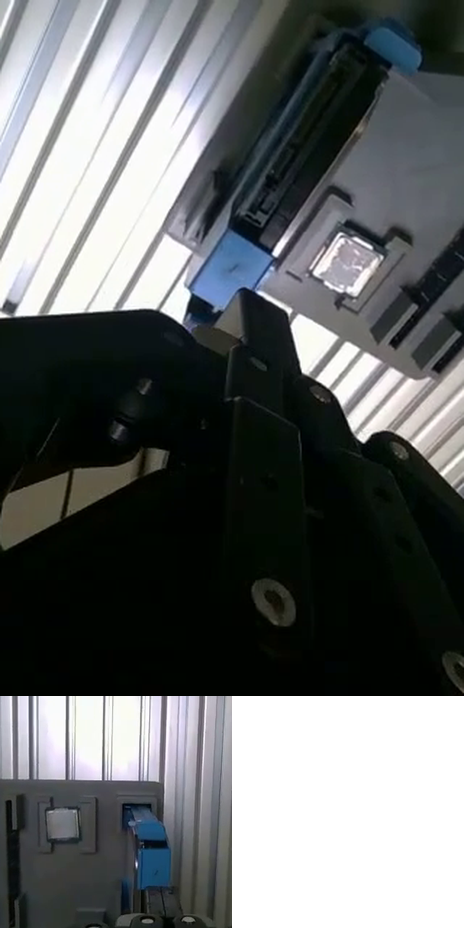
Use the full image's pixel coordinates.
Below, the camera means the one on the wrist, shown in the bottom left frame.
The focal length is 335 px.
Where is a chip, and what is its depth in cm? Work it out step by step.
Location: (64, 824)
Edges: (62, 807), (63, 841)
Size in pixels = sqrt((63 - 62)**2 + (841 - 807)**2) = 34 px
Physical size ~ 3.6 cm
Depth = focal length * physical size / size in pixels = 335 * 3.6 / 34 = 35.5 cm
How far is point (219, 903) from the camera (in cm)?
37.3
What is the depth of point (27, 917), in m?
0.368
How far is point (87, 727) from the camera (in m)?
0.352
